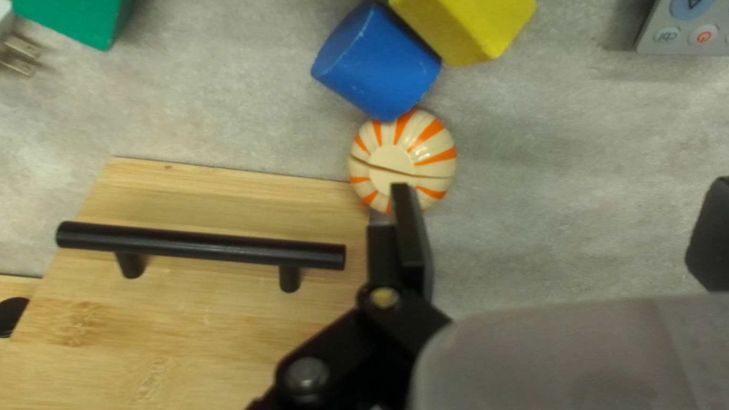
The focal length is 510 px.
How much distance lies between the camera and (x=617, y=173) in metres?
0.292

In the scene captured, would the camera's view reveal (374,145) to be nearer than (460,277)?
Yes

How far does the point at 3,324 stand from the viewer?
1.197ft

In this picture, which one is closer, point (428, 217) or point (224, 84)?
point (224, 84)

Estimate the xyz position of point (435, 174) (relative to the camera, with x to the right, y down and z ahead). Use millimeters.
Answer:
(34, -15, 241)

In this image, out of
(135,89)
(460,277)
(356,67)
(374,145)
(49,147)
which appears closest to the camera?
(356,67)

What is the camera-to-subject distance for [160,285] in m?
0.244

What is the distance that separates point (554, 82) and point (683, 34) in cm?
5.8

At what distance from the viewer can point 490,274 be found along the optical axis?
0.386 m

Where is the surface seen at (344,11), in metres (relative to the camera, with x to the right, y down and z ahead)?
(-0.009, -0.085, 0.220)

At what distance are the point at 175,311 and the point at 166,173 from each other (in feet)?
0.299

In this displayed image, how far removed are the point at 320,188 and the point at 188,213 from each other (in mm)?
74

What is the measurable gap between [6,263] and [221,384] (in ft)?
0.957

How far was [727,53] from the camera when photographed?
20.5 centimetres

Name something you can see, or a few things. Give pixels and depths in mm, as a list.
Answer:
- cream-and-orange ball (415, 148): 236 mm
- blue block (376, 60): 206 mm

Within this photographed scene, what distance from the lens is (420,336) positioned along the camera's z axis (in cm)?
9.6

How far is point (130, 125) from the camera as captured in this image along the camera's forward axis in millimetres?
282

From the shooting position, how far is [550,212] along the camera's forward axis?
1.064ft
